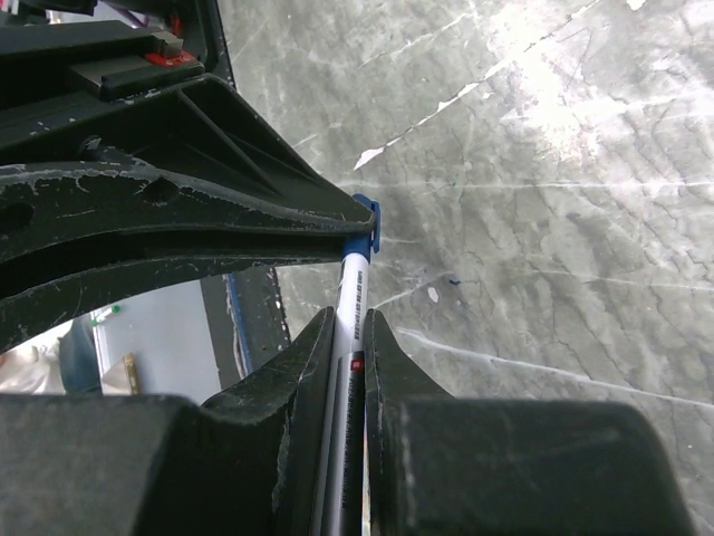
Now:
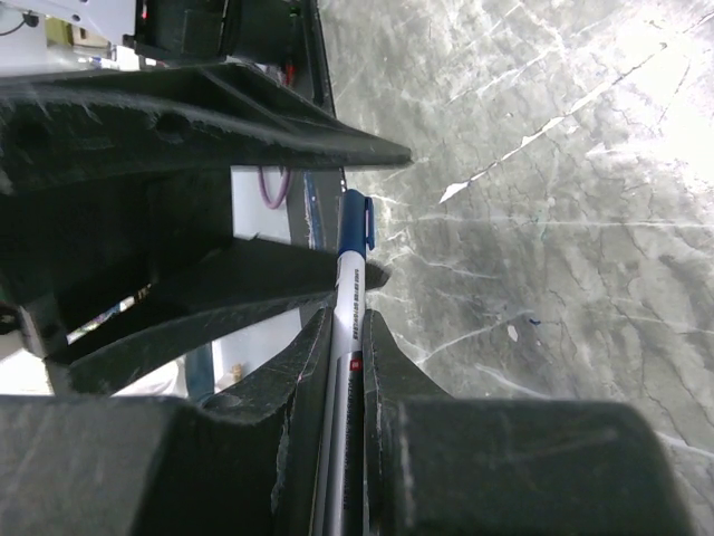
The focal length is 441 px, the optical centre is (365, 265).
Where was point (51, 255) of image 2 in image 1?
out of view
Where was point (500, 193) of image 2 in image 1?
[417, 158]
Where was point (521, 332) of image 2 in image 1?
[441, 293]
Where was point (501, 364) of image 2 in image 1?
[422, 325]
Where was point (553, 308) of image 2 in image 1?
[472, 268]
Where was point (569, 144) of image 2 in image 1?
[484, 110]
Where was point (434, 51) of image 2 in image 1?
[344, 11]
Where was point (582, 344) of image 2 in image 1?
[500, 299]
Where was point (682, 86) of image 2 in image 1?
[585, 57]
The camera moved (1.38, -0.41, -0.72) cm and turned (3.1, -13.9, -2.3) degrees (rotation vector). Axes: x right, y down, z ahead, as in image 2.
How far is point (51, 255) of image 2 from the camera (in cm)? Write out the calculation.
Same point in image 1: out of view, so can't triangulate
Estimated depth ≈ 12.6 cm
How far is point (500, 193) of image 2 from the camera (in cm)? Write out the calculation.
Same point in image 1: (417, 158)
Lens distortion: small
Corrected for the turn = (417, 158) rotated by (-3.1, 13.9, 2.3) degrees = (534, 182)
Disparity in x = 534 - 500 = 34 px
Pixels from centre = 534 - 365 = 169 px
Depth = (focal length · move right - pixels from centre · move ahead) / disparity = (441 · 1.38 - 169 · (-0.72)) / 34 = (608.58 - (-121.68)) / 34 = 730.26 / 34 = 21.5 cm
